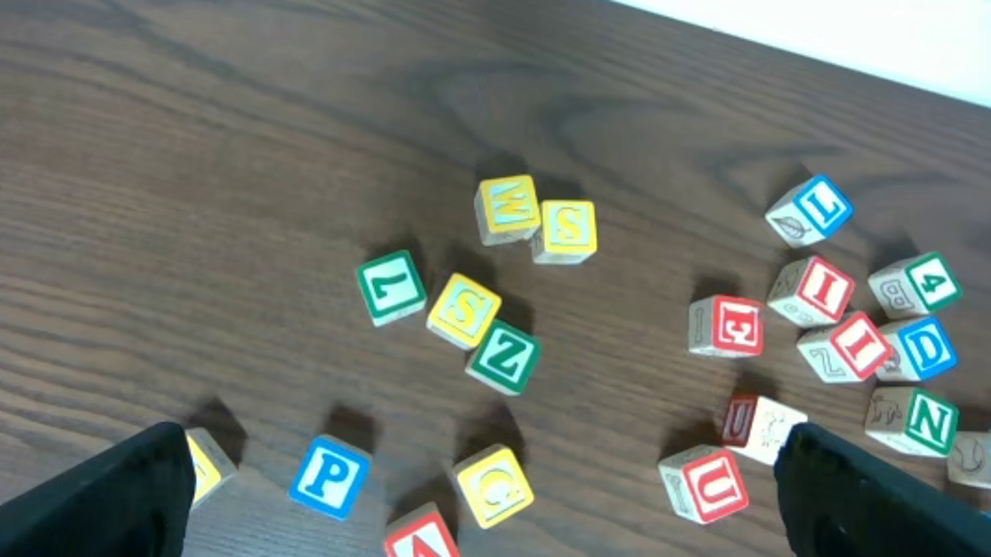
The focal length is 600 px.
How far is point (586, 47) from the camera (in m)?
0.402
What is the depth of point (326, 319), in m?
0.336
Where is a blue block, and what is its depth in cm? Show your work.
Location: (819, 198)
Opposite edges: (804, 185), (841, 222)
Size in the image = √((841 - 804)² + (222 - 185)²) = 52 px
Real size ≈ 3.1 cm
Depth = focal length · real size / size in the image = 600 · 3.1 / 52 = 35.8 cm
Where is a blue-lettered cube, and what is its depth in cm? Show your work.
Location: (334, 470)
Opposite edges: (316, 509), (347, 444)
Size in the image = √((347 - 316)² + (509 - 444)²) = 72 px
Real size ≈ 3.3 cm
Depth = focal length · real size / size in the image = 600 · 3.3 / 72 = 27.5 cm
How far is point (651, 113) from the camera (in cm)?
39.6
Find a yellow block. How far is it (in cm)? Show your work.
Location: (489, 476)
Opposite edges: (478, 454), (509, 515)
Size in the image = √((509 - 478)² + (515 - 454)²) = 68 px
Real size ≈ 3.3 cm
Depth = focal length · real size / size in the image = 600 · 3.3 / 68 = 29.1 cm
